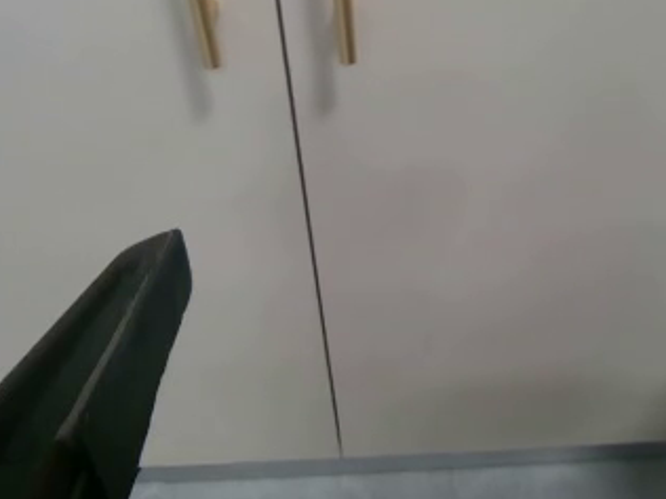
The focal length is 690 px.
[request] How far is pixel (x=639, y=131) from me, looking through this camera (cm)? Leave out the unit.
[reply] 46.6
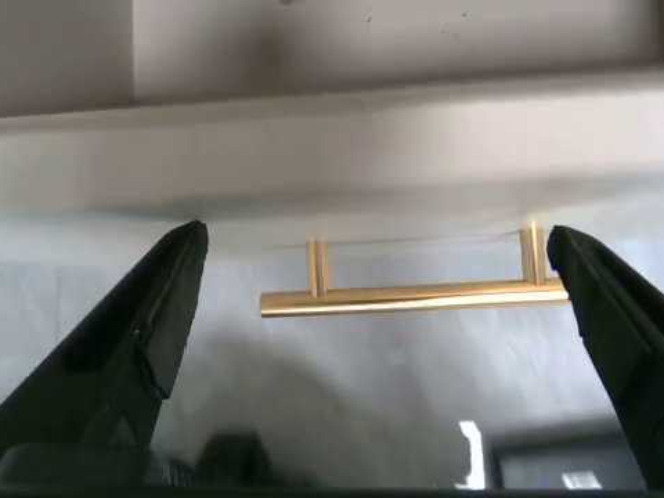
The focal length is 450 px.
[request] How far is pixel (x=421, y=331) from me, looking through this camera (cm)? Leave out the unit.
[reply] 26.2
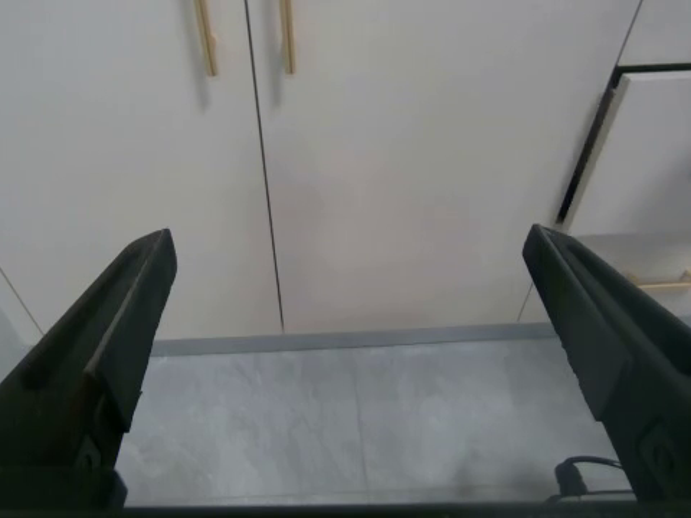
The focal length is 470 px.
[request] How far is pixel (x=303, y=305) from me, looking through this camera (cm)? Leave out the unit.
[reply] 75.4
